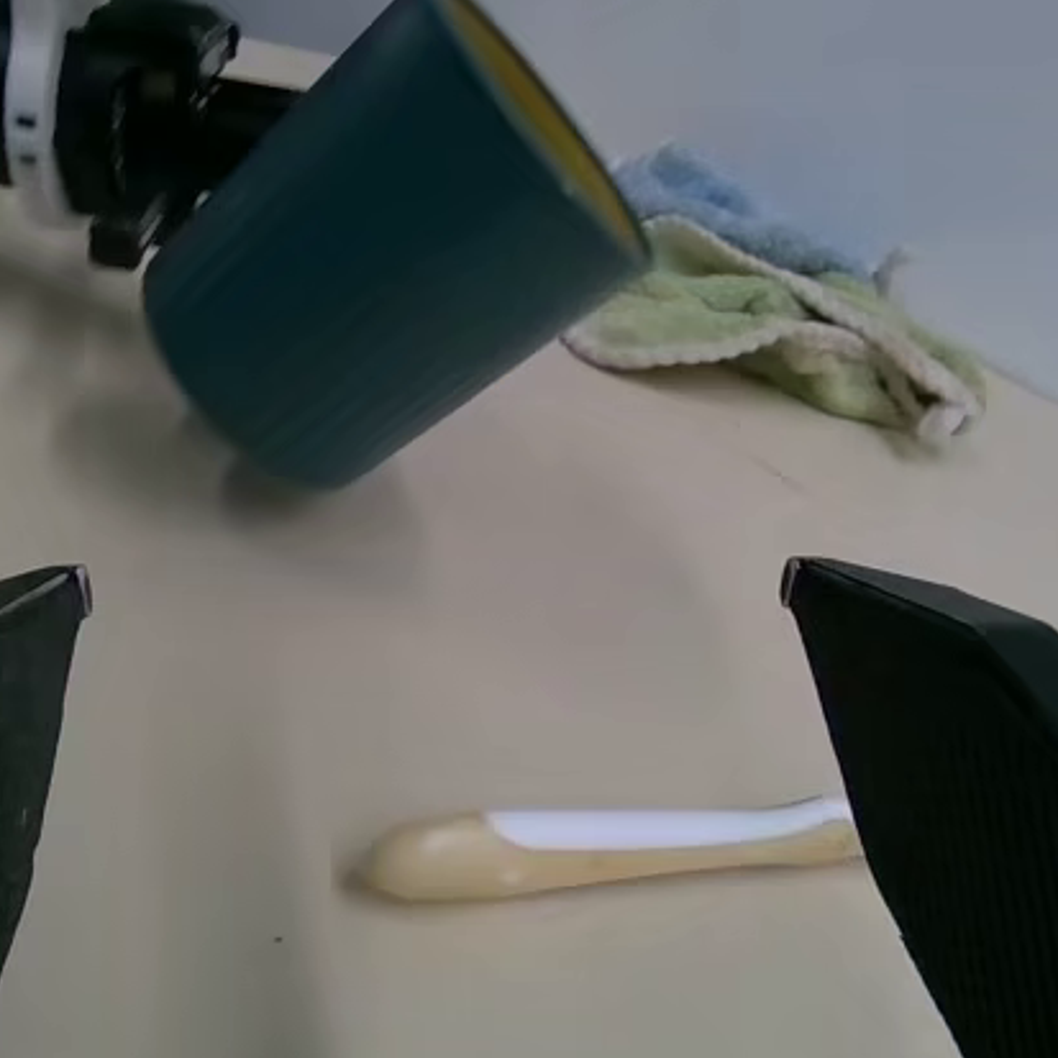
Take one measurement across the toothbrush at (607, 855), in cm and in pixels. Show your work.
Actual size ≈ 1.4 cm
Endpoints: (603, 812), (610, 885)
Size in pixels = √((610 − 603)² + (885 − 812)²) = 73 px
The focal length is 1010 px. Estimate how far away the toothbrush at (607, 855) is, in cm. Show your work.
Depth = focal length × actual size ÷ size in pixels = 1010 × 1.4 ÷ 73 = 19.4 cm
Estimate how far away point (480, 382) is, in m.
0.224
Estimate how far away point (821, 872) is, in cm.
21.0
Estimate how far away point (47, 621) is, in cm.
9.0
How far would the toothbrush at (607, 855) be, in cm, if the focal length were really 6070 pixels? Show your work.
Depth = focal length × actual size ÷ size in pixels = 6070 × 1.4 ÷ 73 = 116.4 cm
